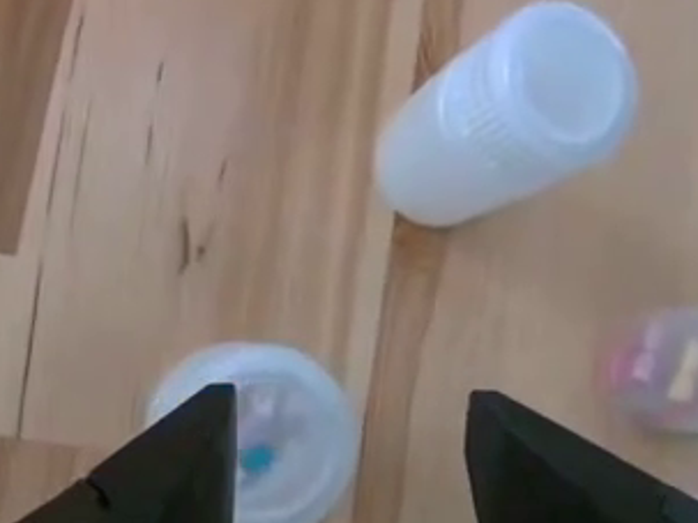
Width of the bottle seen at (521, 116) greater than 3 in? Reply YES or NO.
NO

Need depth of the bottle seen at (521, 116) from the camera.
Around 5.5 in.

